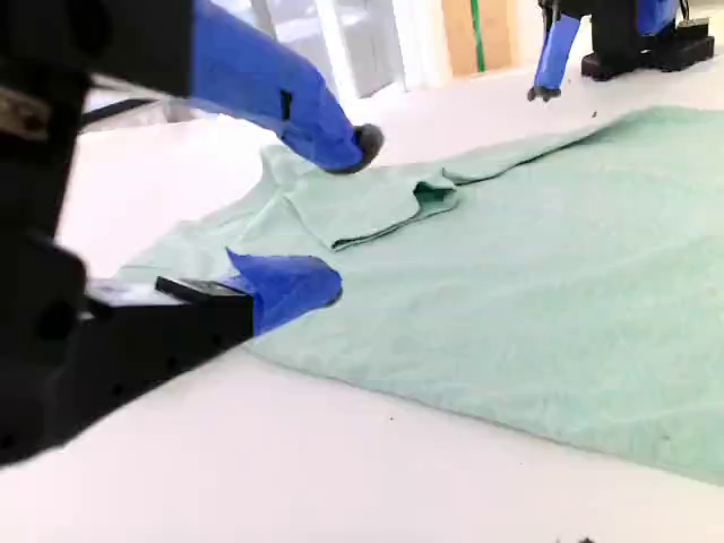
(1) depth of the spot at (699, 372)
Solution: Roughly 7.0 inches
